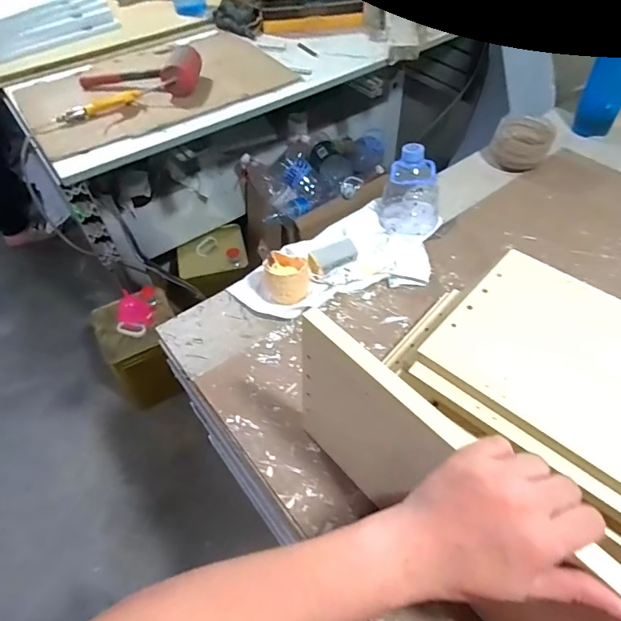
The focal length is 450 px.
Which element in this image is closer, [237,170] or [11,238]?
[237,170]

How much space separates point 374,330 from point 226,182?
115.6 cm

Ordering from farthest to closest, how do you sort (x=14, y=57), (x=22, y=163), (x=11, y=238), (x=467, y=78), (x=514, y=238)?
(x=11, y=238)
(x=22, y=163)
(x=467, y=78)
(x=14, y=57)
(x=514, y=238)

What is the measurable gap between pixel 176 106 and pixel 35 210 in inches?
53.25

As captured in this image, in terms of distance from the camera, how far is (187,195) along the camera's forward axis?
1529 mm

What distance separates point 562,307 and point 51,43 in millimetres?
1563

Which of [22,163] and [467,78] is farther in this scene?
[22,163]

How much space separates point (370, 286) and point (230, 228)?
45.02 inches

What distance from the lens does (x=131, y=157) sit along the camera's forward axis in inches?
40.94

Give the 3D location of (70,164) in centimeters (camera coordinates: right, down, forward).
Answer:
(-51.1, -31.0, 97.2)

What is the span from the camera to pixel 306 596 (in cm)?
26.3

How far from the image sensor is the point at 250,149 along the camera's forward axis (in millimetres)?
1616

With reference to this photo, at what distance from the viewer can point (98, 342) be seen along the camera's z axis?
144.3 centimetres

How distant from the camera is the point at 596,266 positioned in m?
0.687

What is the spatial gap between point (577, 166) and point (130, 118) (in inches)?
38.50

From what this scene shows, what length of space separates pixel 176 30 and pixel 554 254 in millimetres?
1375

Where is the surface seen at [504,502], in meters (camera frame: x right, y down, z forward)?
(0.113, 0.111, 0.260)

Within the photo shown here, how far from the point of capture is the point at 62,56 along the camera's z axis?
132.9 cm

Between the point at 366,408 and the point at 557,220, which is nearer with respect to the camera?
the point at 366,408

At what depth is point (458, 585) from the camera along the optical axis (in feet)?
0.845

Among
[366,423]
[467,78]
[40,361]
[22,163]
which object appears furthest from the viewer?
[22,163]

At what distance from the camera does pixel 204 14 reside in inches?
59.03

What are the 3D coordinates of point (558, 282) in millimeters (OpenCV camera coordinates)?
(275, -31, 501)
